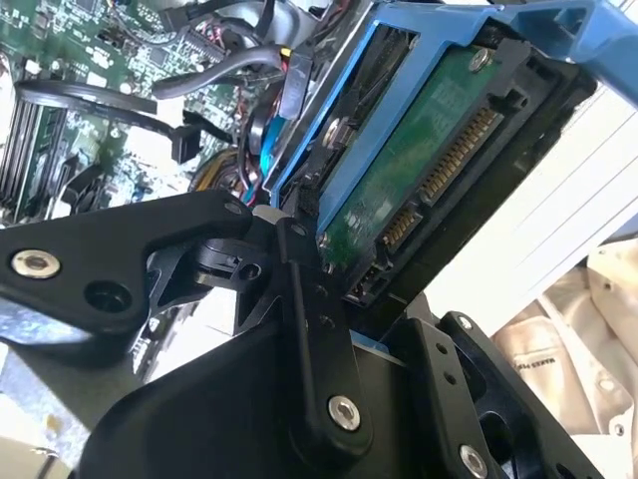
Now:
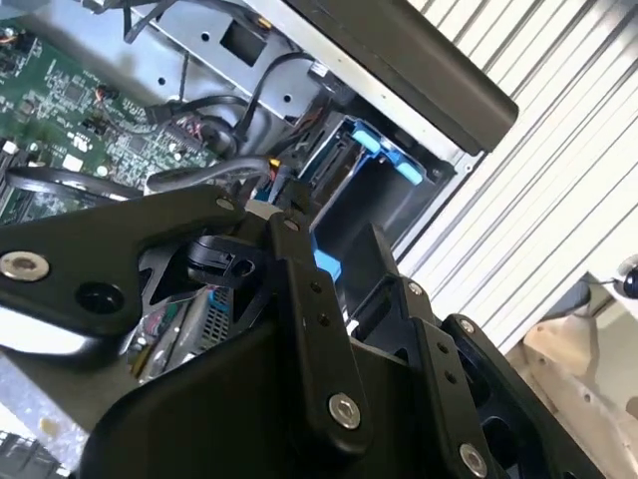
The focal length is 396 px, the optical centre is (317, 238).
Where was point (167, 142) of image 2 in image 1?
[189, 52]
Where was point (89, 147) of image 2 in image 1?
[109, 62]
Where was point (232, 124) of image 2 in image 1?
[254, 24]
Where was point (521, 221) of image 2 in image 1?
[594, 128]
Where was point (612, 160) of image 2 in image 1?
out of view
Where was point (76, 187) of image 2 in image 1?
[85, 100]
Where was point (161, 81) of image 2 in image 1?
out of view
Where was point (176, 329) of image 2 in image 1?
hidden
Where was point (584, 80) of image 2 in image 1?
out of view
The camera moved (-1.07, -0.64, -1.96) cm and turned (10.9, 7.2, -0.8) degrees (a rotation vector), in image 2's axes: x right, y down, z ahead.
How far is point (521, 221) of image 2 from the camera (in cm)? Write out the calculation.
Same point in image 1: (594, 128)
Lens distortion: small
Without the rotation = (594, 128) rotated by (-10.9, -7.2, 0.8) degrees = (519, 214)
Disparity in y = 214 - 221 = -7 px, too small to triangulate
Estimated depth ~ 41.8 cm
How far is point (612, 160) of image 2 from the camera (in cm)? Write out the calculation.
Same point in image 1: out of view, so can't triangulate
Estimated depth ~ 40.2 cm
